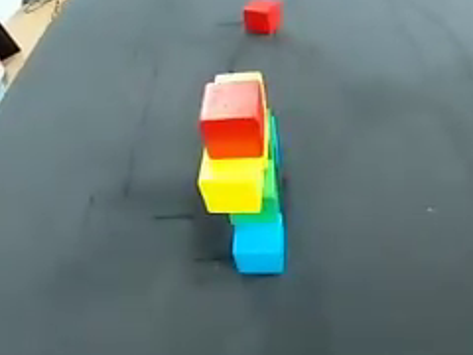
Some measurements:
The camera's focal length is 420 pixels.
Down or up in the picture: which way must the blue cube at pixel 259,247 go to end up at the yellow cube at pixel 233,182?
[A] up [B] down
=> [A] up
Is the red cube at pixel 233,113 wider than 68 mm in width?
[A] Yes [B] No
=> [B] No
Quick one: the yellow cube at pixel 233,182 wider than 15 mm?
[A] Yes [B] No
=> [A] Yes
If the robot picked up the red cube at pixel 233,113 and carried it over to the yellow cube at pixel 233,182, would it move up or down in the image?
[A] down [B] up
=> [A] down
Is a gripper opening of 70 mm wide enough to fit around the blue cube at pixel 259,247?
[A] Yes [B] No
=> [A] Yes
